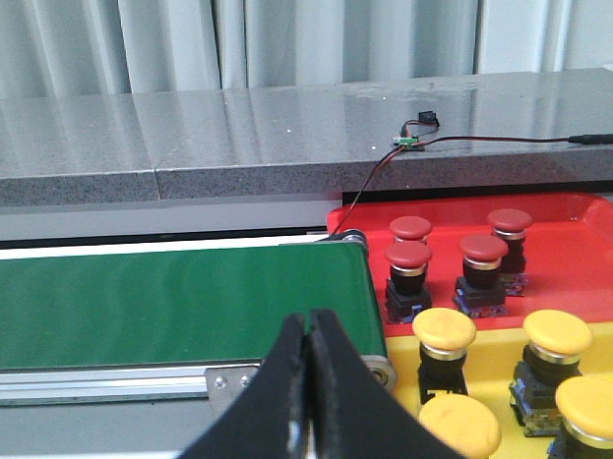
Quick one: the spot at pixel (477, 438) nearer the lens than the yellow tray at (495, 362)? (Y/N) Y
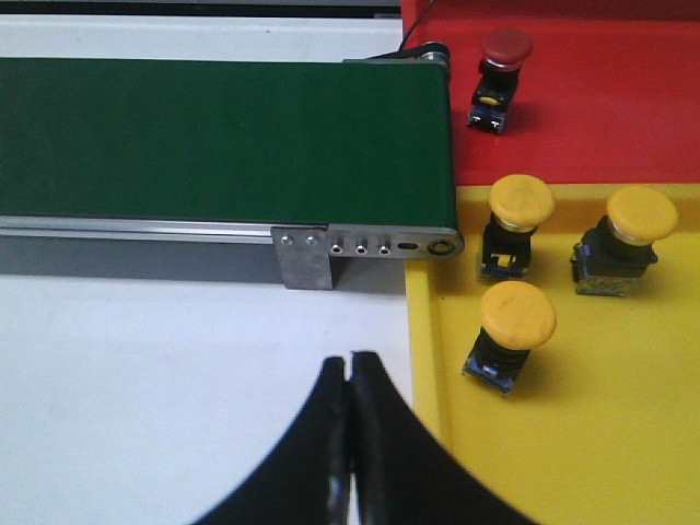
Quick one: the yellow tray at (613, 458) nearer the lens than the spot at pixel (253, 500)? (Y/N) N
